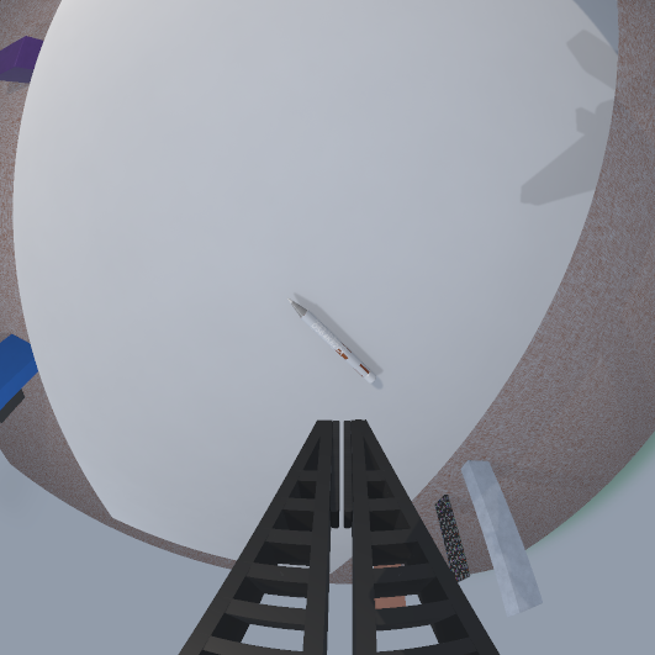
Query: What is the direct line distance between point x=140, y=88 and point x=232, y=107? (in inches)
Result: Somewhere around 3.1 inches.
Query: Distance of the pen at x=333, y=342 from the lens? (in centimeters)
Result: Depth: 20.6 centimeters.
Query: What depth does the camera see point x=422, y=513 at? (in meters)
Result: It's about 1.982 meters away.
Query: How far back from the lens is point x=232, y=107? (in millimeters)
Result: I'd say 139 millimeters.
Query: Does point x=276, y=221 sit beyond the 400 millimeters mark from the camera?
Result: no
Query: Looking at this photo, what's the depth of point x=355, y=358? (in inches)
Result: Its depth is about 8.4 inches.
